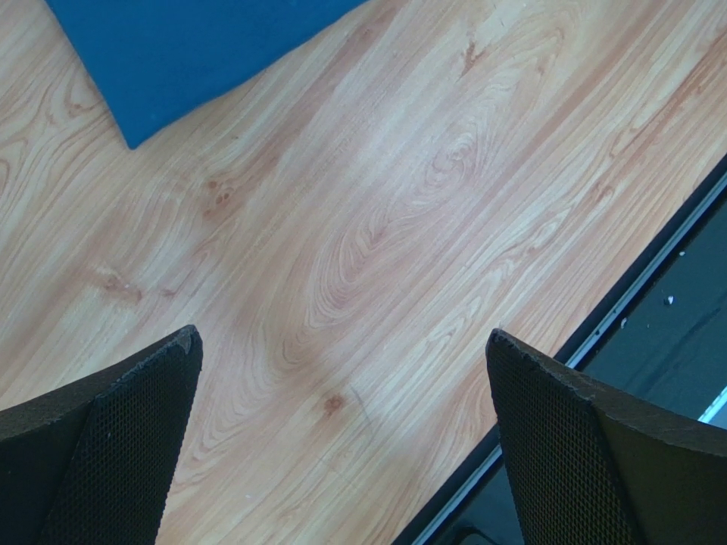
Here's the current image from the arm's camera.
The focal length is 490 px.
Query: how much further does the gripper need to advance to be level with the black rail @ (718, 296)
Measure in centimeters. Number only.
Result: 16.5
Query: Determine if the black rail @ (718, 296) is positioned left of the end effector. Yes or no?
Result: No
